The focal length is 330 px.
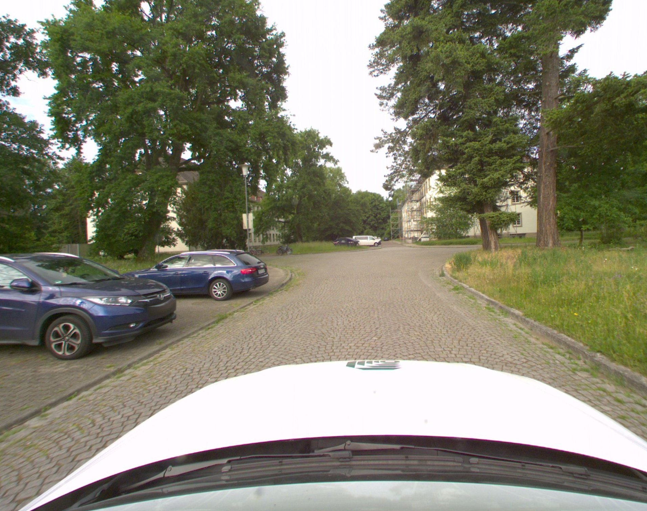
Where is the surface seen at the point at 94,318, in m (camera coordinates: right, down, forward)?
(-3.31, 0.90, 5.44)

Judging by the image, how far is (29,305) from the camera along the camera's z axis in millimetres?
5635

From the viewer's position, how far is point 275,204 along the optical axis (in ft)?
195

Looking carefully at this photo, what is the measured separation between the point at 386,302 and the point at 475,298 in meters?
2.32

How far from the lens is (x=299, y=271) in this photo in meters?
18.8

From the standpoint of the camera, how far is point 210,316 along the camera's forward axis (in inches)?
320

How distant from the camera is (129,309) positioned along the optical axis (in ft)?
18.9

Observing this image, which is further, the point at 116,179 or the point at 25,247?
the point at 116,179

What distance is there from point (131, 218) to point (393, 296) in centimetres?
2111

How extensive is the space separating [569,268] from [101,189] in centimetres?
3563

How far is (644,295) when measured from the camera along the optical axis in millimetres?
4540

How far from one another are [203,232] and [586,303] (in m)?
44.0

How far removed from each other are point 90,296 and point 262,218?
183ft

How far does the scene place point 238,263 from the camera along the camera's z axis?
10219 mm

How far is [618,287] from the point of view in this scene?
5.38 metres

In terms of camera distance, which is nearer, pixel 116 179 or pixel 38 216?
pixel 116 179

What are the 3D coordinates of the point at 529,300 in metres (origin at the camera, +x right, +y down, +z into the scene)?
(4.20, 0.90, 6.18)

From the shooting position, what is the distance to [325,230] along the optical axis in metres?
76.3

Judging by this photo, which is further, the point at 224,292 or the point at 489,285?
the point at 224,292

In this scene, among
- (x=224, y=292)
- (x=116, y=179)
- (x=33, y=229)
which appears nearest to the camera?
(x=224, y=292)

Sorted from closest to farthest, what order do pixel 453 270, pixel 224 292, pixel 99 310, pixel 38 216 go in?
pixel 99 310, pixel 224 292, pixel 453 270, pixel 38 216

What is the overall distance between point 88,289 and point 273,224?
176ft

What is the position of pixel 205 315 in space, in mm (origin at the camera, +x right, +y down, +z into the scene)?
(-2671, 1363, 8199)
